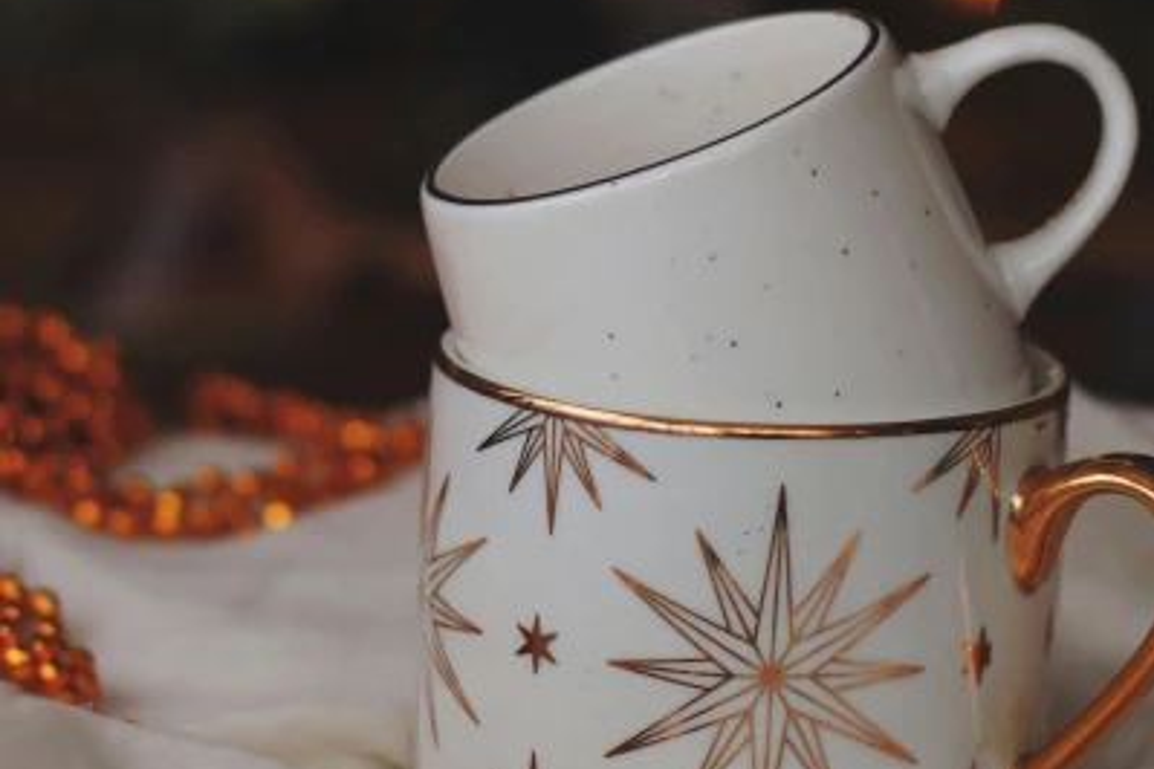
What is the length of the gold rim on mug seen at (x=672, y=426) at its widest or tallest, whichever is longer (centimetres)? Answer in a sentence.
My estimate is 9.2 centimeters.
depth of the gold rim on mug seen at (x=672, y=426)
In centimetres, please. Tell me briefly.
Approximately 51.2 centimeters.
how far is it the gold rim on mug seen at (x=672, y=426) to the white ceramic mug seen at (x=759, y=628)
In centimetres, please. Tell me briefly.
About 3.1 centimeters.
